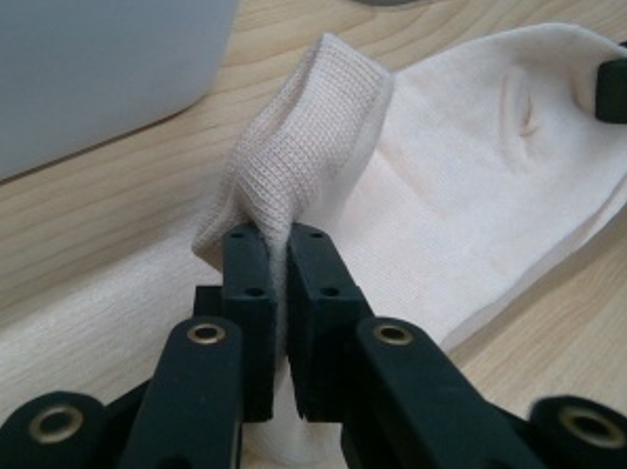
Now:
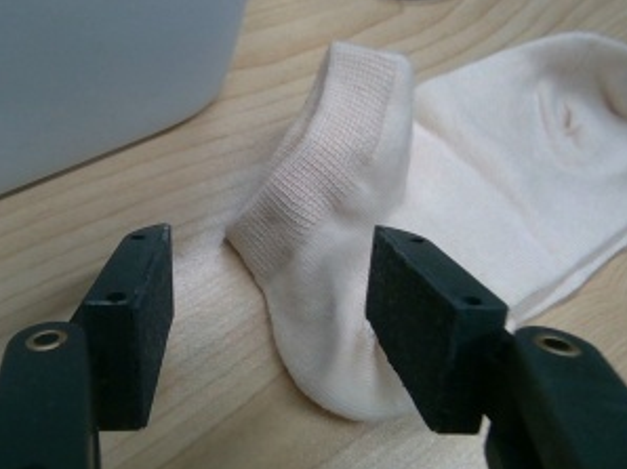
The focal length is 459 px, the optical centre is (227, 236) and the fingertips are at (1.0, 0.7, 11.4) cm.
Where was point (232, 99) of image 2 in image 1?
[223, 93]
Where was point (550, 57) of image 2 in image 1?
[521, 49]
